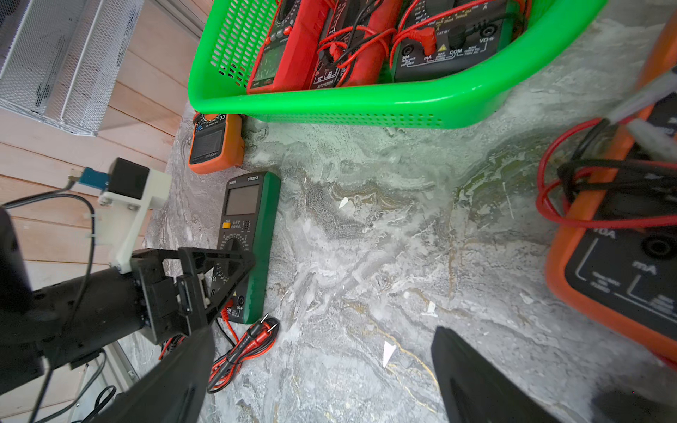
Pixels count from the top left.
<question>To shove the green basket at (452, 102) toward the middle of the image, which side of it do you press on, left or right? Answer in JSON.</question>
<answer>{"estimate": "right"}</answer>
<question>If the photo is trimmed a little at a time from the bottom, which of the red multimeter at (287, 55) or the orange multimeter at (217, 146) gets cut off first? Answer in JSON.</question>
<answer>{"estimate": "the orange multimeter"}</answer>
